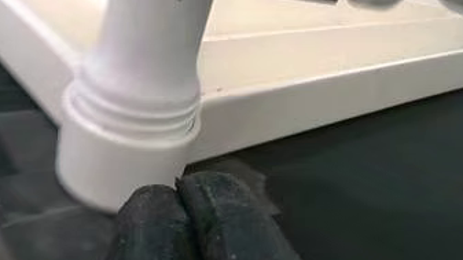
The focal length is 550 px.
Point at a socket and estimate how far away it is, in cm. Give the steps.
Position in the image: (127, 125)
Edge pixels: (76, 67), (200, 85)
Size in pixels = √((200 − 76)² + (85 − 67)²) = 125 px
Physical size ≈ 4.5 cm
Depth = focal length × physical size / size in pixels = 550 × 4.5 / 125 = 19.8 cm
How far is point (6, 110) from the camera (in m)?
0.255
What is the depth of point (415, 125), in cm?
32.2
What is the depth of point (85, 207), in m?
0.210
